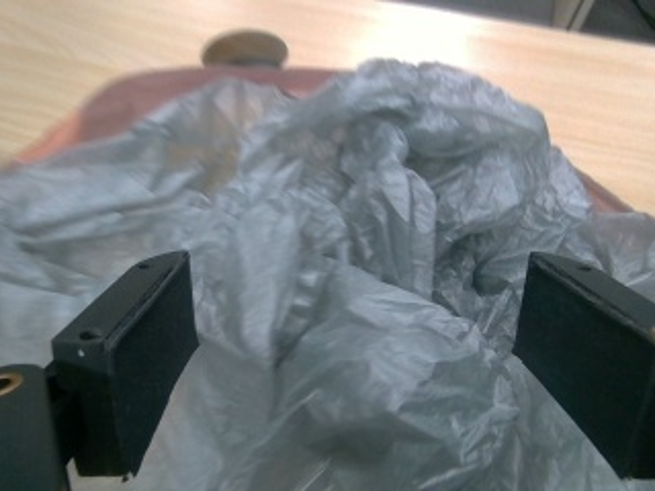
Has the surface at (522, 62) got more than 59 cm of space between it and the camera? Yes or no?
no

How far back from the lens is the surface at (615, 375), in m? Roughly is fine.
0.07 m

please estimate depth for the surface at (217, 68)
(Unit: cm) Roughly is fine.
22 cm

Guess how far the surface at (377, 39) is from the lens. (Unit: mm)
265 mm

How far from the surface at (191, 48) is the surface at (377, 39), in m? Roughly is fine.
0.11 m

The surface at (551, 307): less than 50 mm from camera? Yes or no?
no

